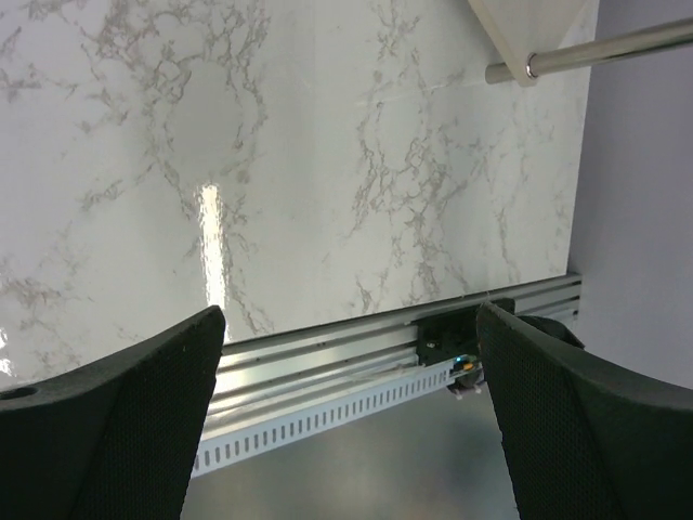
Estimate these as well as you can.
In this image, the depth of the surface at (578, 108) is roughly 27.3 inches.
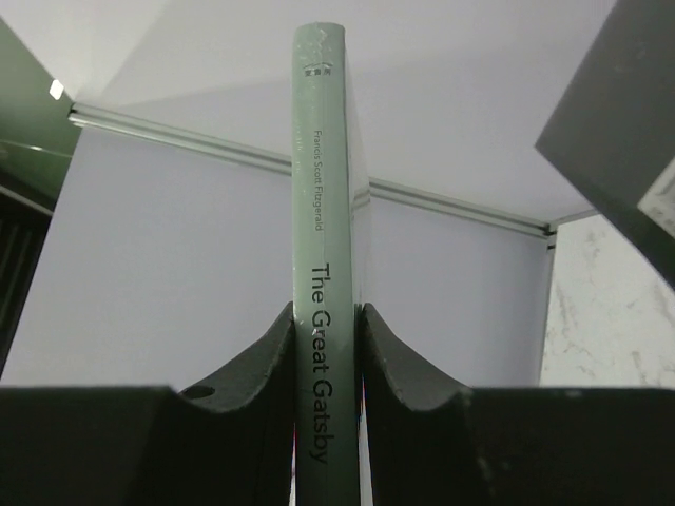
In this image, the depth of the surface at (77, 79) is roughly 24.8 inches.
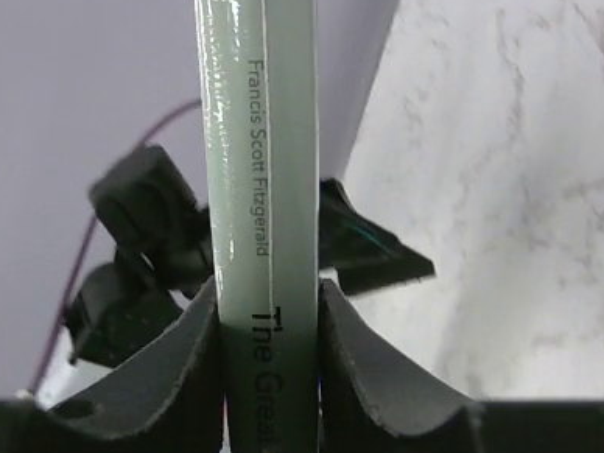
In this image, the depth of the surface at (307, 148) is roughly 4.0 inches.
